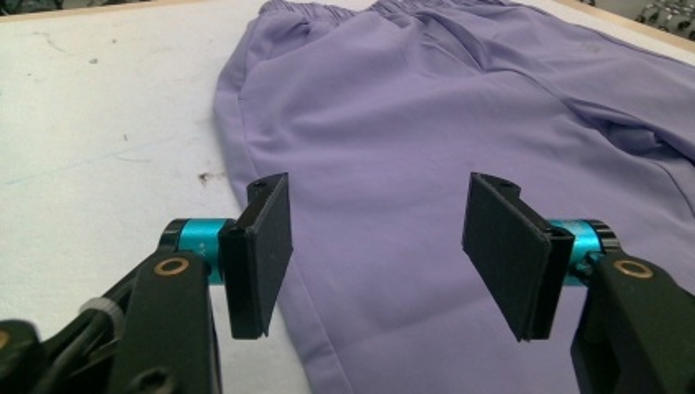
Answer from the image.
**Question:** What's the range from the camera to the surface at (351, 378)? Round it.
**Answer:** approximately 12 centimeters

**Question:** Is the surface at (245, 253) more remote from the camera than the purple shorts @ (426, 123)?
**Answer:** no

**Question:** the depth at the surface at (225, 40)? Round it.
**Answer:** approximately 29 centimeters

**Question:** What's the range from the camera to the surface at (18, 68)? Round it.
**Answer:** approximately 24 centimeters

